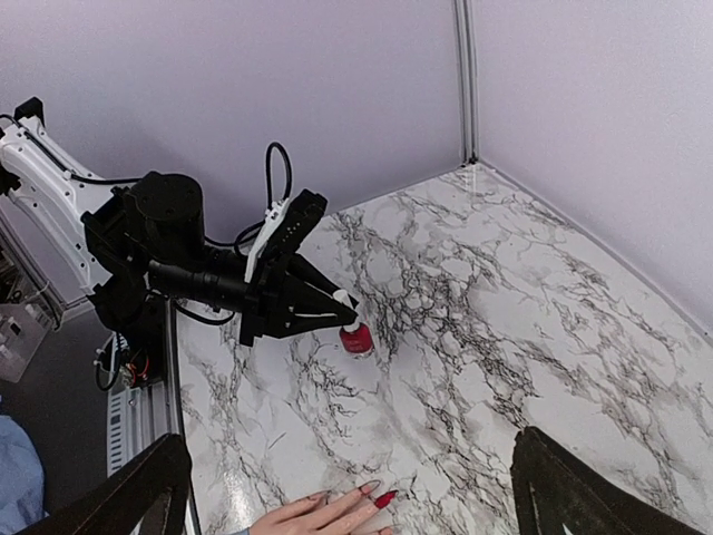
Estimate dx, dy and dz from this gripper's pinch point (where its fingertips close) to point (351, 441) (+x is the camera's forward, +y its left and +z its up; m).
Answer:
(0.316, -0.004, -0.151)

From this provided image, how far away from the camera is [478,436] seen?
384 mm

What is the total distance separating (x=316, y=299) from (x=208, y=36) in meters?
0.51

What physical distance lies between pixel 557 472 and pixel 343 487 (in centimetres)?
35.8

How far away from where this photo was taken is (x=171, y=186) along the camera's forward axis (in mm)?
300

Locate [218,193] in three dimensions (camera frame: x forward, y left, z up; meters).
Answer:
(0.710, 0.248, 0.137)

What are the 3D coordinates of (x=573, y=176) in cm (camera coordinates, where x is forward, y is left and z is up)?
(60.9, -41.4, 16.0)

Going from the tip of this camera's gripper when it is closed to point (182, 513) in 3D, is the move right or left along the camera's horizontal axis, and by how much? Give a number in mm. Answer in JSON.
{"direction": "left", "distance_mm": 47}

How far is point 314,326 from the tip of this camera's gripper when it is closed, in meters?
0.28

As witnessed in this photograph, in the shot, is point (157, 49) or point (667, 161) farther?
point (157, 49)

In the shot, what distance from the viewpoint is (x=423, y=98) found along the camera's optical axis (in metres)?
0.77

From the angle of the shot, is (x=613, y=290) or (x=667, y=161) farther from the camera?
(x=613, y=290)

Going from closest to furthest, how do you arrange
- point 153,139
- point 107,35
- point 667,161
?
1. point 667,161
2. point 107,35
3. point 153,139

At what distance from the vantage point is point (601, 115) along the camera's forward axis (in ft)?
1.63

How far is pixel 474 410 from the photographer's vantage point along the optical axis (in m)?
0.41

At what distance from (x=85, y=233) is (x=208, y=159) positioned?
0.37 m

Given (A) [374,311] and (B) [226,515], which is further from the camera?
(A) [374,311]

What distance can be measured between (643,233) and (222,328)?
698mm

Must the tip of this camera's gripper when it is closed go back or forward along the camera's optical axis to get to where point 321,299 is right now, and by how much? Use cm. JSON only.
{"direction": "forward", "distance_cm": 26.0}

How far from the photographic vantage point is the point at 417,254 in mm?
632

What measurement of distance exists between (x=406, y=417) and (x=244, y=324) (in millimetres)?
219

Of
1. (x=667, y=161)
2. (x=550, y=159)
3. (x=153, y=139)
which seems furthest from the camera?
(x=550, y=159)

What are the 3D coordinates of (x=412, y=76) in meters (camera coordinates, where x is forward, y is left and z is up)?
(0.734, -0.138, 0.394)

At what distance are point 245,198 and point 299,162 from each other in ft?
0.42

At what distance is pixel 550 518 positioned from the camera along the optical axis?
7.5cm

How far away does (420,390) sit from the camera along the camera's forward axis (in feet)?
1.46

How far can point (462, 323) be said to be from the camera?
0.51m
